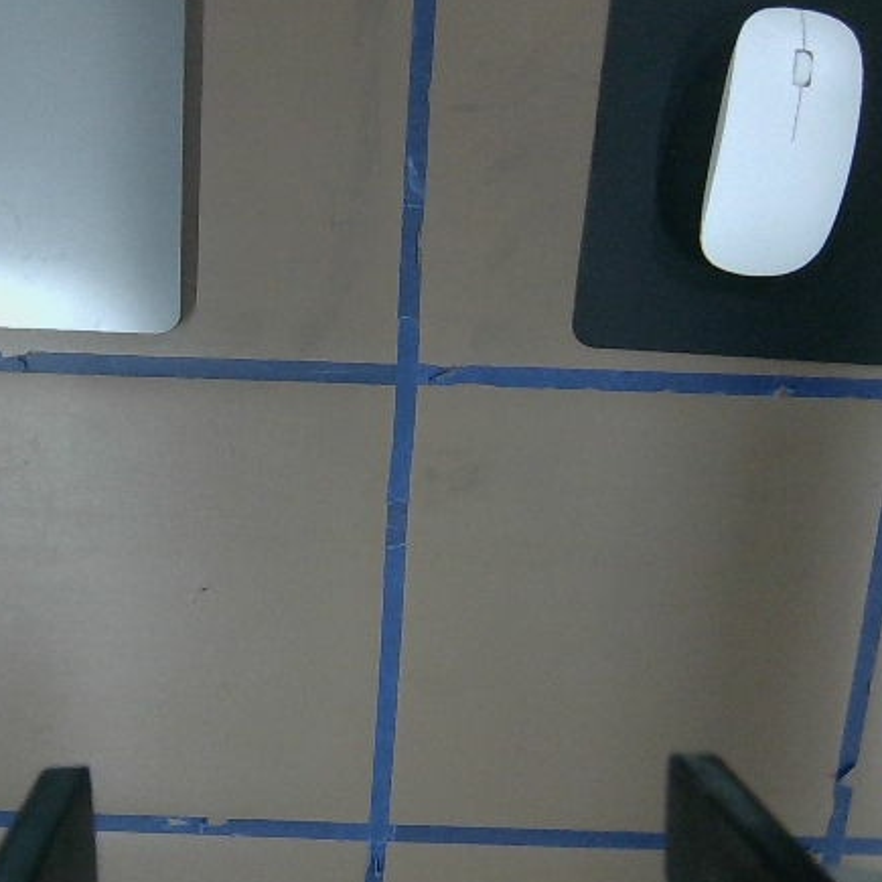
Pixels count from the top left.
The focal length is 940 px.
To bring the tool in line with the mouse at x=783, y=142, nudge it right.
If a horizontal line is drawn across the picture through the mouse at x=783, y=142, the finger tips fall below it.
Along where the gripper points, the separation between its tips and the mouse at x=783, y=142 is 25.3 centimetres.
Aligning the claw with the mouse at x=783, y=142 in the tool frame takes 19.1 centimetres to the right and 16.3 centimetres up.
